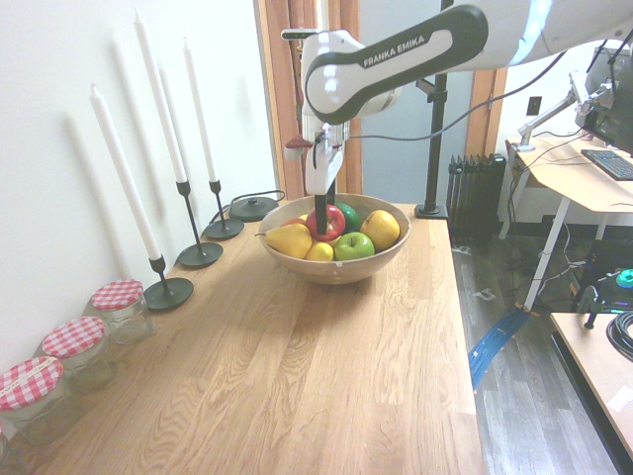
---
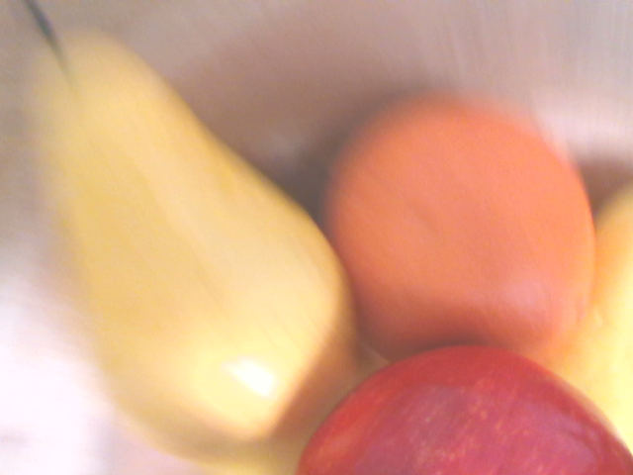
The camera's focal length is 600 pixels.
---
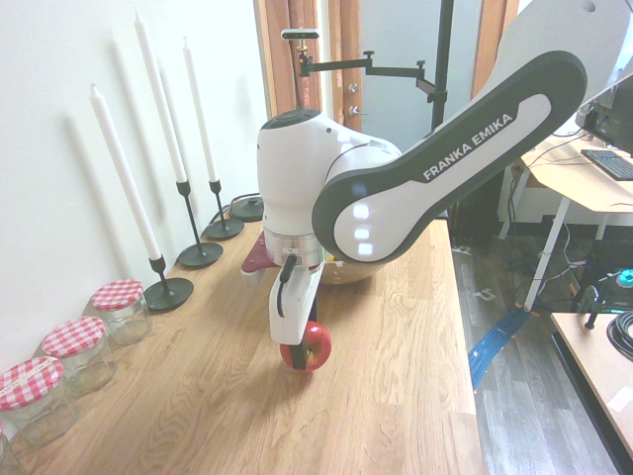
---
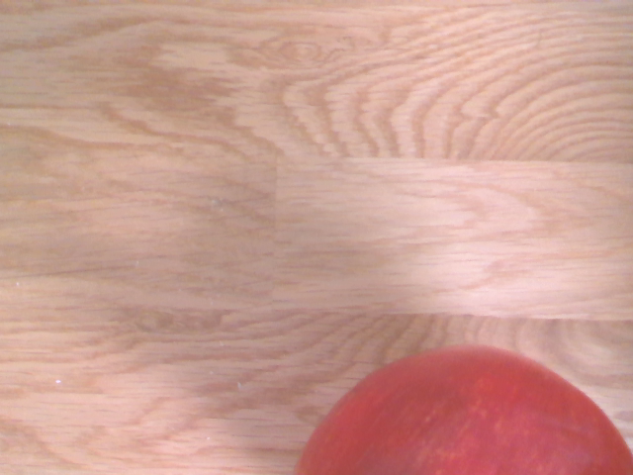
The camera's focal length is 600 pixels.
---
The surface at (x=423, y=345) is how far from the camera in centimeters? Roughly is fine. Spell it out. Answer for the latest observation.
Twenty-two centimetres.

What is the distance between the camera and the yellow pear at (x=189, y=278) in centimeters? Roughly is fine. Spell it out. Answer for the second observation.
Fourteen centimetres.

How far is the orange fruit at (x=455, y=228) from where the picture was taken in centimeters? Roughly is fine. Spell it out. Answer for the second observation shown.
Fifteen centimetres.

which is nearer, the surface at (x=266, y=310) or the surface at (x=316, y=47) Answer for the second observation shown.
The surface at (x=266, y=310).

